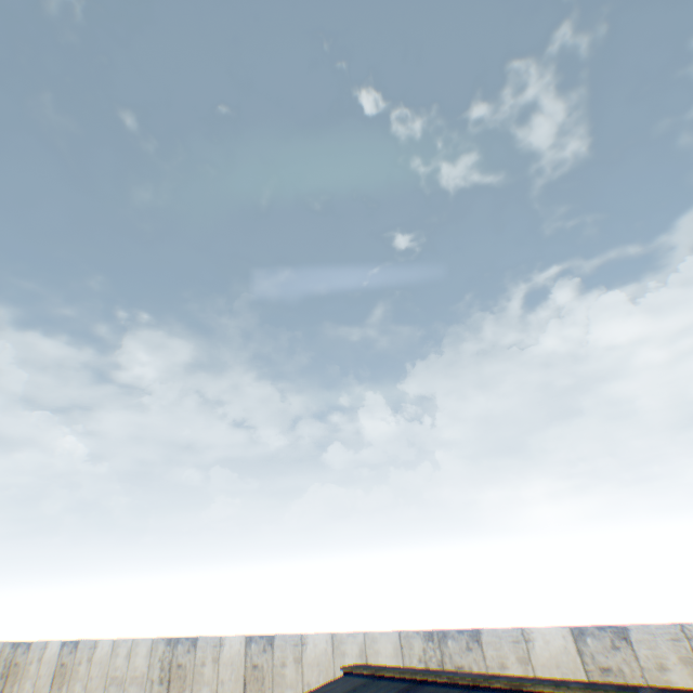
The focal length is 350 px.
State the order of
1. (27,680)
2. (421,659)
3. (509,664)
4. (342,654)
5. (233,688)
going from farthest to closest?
1. (27,680)
2. (233,688)
3. (342,654)
4. (421,659)
5. (509,664)

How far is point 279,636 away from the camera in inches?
493

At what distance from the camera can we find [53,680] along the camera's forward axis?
15938 mm

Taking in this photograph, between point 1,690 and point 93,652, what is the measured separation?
21.1 ft

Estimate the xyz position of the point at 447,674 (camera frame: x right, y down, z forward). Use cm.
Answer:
(177, 572, 605)

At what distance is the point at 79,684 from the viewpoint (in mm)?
15250

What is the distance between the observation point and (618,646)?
8.88m

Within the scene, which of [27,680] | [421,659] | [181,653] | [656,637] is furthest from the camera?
[27,680]

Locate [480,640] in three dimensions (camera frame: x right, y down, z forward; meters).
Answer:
(3.90, 8.56, 10.09)

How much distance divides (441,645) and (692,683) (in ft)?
19.2

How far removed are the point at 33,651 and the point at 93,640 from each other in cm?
446

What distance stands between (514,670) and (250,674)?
9.01 m

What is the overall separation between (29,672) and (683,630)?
2646cm

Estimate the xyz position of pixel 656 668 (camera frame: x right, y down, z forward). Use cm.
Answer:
(757, 786, 845)

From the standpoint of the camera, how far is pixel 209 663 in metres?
13.2

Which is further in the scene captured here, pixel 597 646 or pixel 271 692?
pixel 271 692

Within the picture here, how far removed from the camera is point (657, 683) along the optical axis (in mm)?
8344

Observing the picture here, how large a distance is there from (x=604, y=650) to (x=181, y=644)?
48.8 ft

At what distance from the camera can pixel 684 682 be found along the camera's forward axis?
26.8 feet

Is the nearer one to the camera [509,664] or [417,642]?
[509,664]

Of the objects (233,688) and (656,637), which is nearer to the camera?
(656,637)

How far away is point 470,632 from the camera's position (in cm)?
1027

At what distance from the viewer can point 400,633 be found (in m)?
11.0
